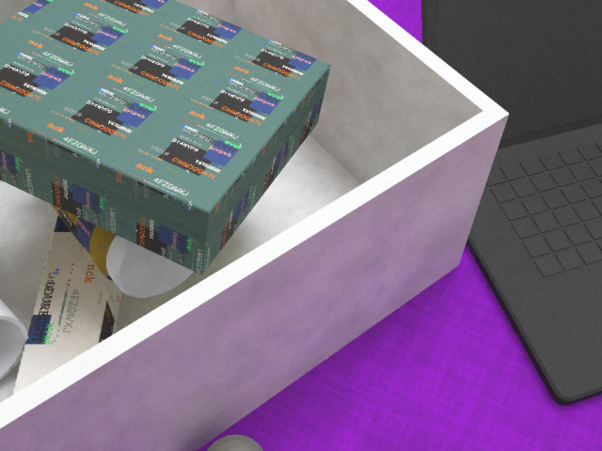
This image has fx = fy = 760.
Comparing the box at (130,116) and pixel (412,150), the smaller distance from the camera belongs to the box at (130,116).
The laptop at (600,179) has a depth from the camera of 63.5 centimetres.
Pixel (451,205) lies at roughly 50.2 centimetres from the camera.
